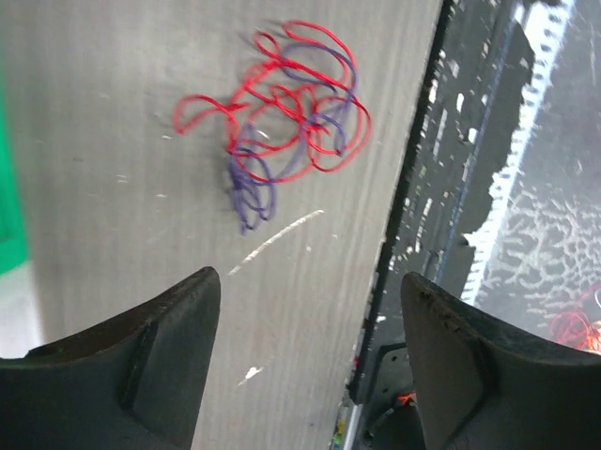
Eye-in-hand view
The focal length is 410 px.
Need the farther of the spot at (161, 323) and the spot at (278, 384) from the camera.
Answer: the spot at (278, 384)
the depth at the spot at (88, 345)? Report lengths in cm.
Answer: 7.9 cm
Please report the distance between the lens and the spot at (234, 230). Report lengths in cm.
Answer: 27.1 cm
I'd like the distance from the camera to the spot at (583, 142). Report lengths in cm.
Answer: 39.8 cm
